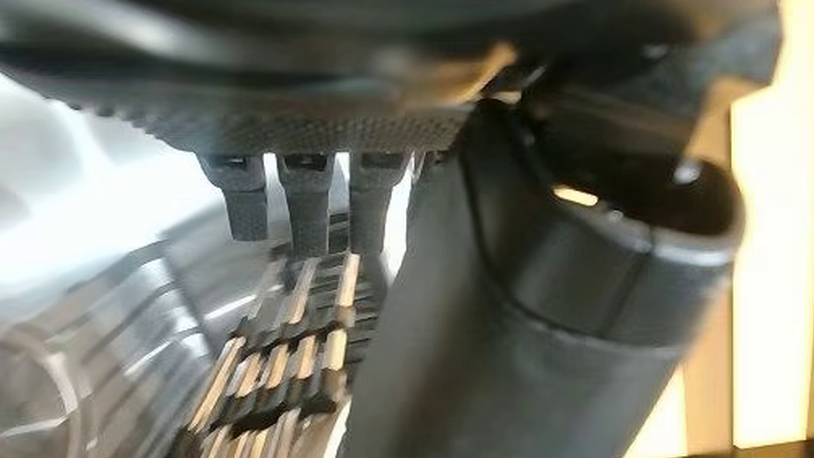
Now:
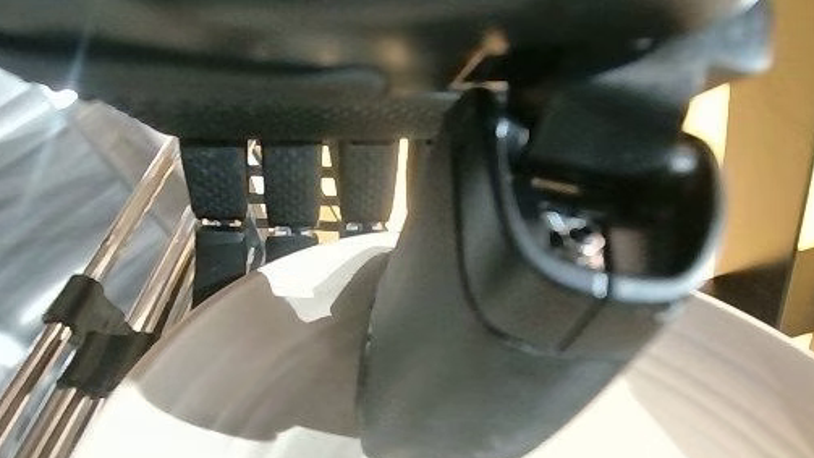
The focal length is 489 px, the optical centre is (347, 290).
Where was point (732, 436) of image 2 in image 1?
out of view
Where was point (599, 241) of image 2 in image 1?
moved
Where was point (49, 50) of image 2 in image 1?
on the gripper
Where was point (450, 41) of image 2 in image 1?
on the gripper
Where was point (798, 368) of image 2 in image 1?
out of view
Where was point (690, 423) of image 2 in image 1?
out of view
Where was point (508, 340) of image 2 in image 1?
on the gripper
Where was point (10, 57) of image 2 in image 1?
on the gripper
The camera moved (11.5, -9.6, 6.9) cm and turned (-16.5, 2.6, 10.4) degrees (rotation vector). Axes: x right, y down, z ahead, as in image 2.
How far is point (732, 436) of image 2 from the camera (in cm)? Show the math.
Match in image 1: out of view, so can't triangulate
Depth: about 12.7 cm
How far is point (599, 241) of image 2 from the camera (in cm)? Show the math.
Match in image 1: it moved, so can't triangulate
Depth: about 5.4 cm
